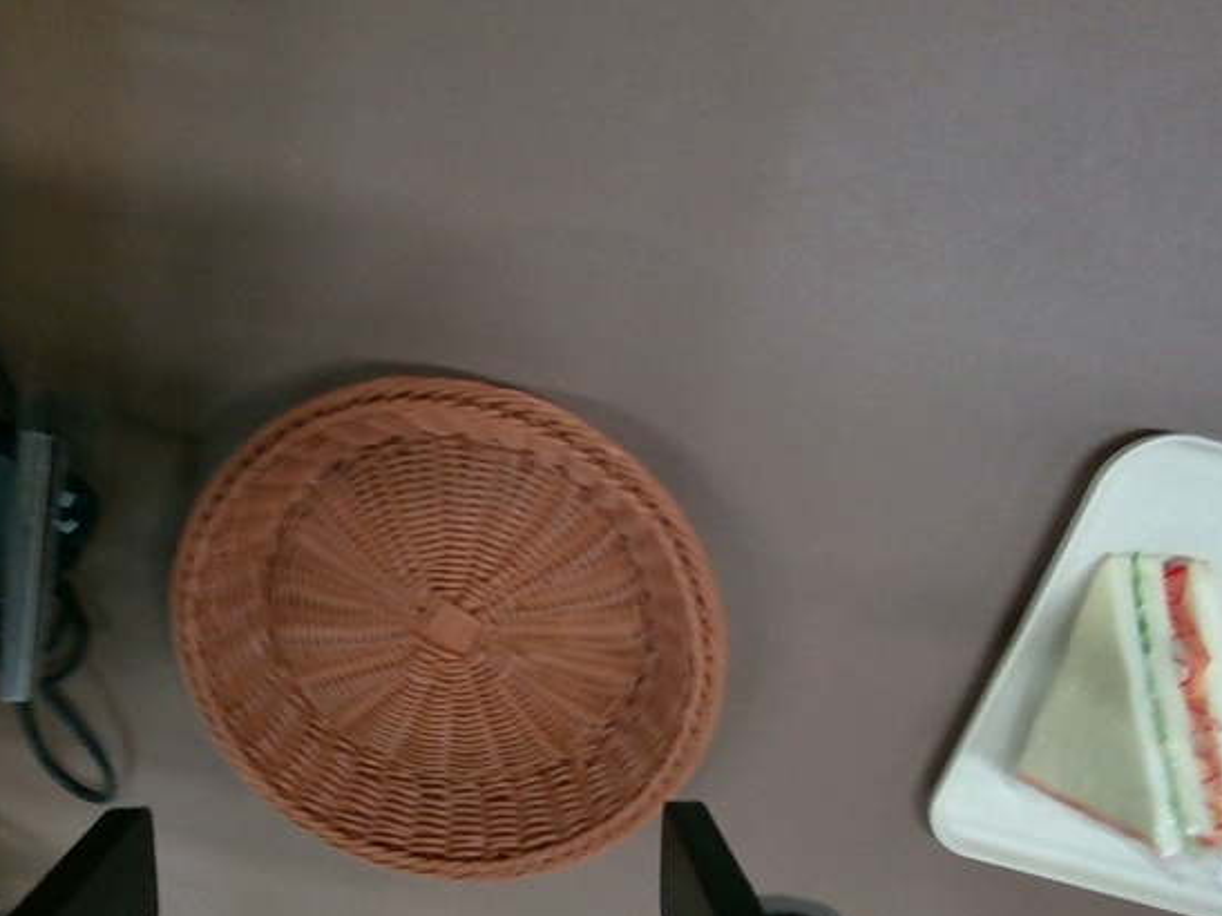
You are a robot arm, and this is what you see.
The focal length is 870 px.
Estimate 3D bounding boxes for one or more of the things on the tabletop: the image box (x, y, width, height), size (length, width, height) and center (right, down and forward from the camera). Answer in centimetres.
- brown wicker basket: [172, 378, 554, 500], [28.4, 27.9, 6.0], [-8.8, 9.5, 46.4] cm

